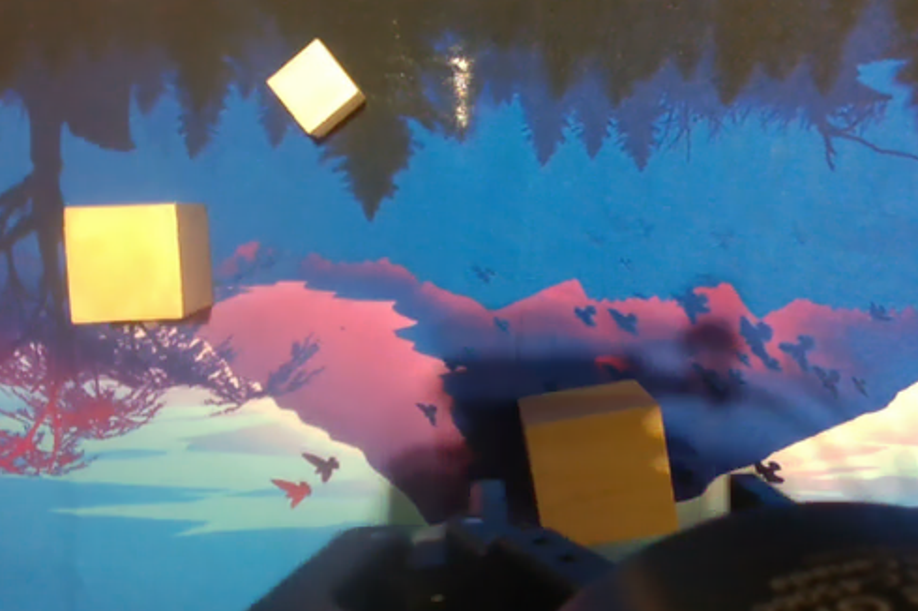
Does the browner cube located at [598, 461] measure less than 1 in from side to side?
Options: No | Yes
Answer:
No
From this vantage point, how far off is the small block located at [137, 263]?
Options: 26 in | 46 in | 15 in | 8 in
Answer:
15 in
With the gripper opened to 2 in, will the tiny whitish cube located at [315, 87] fit between the fingers?
Options: Yes | No
Answer:
Yes
Report the point-to-point distance between the small block located at [137, 263] and the browner cube located at [598, 461].
Options: 3 in | 15 in | 5 in | 9 in
Answer:
9 in
